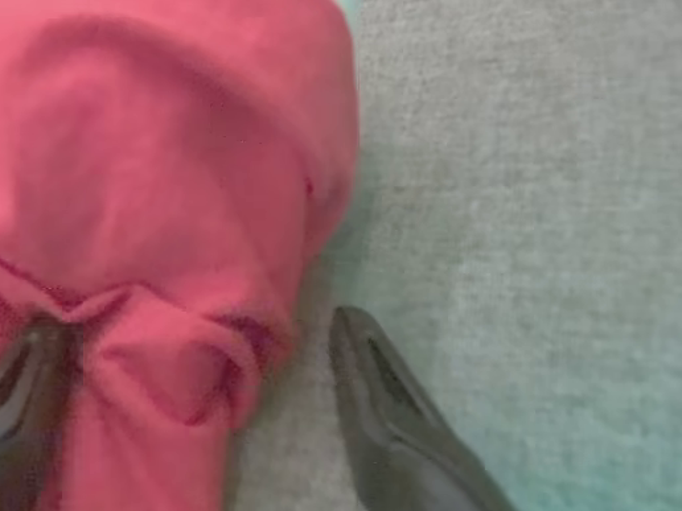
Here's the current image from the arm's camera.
- Checking: how far is the surface at 288,19 from my camera right now?
[a] 2.3 centimetres
[b] 9.5 centimetres
[c] 4.7 centimetres
- [b]
- Taking depth into account, what's the distance between the surface at 261,86 and the surface at 33,505?
[a] 13.7 centimetres
[b] 6.5 centimetres
- [b]
- What's the camera's distance to the surface at 8,306?
[a] 13.7 centimetres
[b] 9.0 centimetres
- [b]
- The surface at 535,408 is how far from the camera?
[a] 15.4 centimetres
[b] 5.1 centimetres
[c] 8.8 centimetres
[d] 26.7 centimetres
- [c]
- which is nearer, the surface at 33,505 or the surface at 537,239
[a] the surface at 537,239
[b] the surface at 33,505
- [b]
- Looking at this photo, what's the depth of the surface at 407,407?
[a] 13.4 centimetres
[b] 8.5 centimetres
[c] 21.0 centimetres
- [b]
